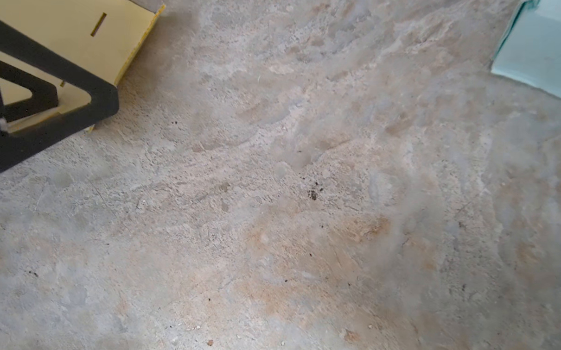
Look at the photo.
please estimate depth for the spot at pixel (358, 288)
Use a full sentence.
From the lens, the spot at pixel (358, 288) is about 17.6 cm away.
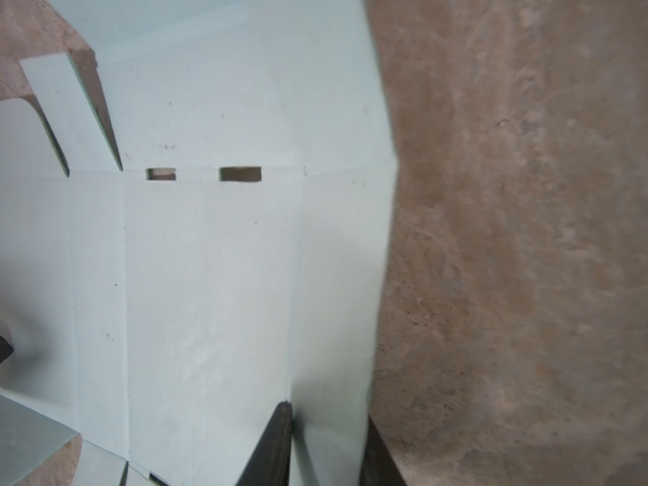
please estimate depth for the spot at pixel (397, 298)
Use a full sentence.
From the lens, the spot at pixel (397, 298) is about 9.8 cm away.
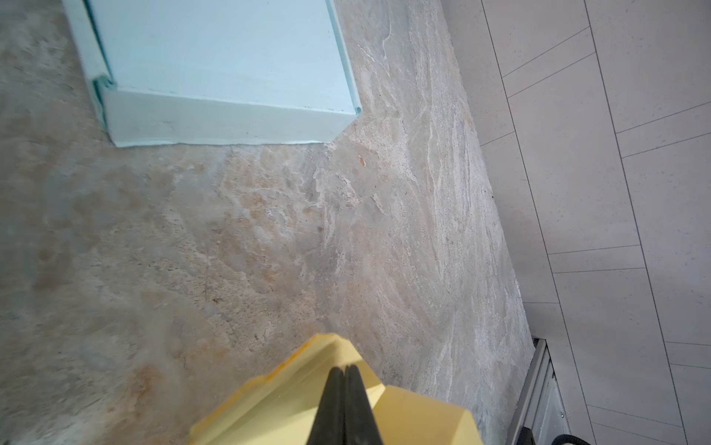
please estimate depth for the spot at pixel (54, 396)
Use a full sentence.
From the lens, the spot at pixel (54, 396) is about 10.3 cm away.
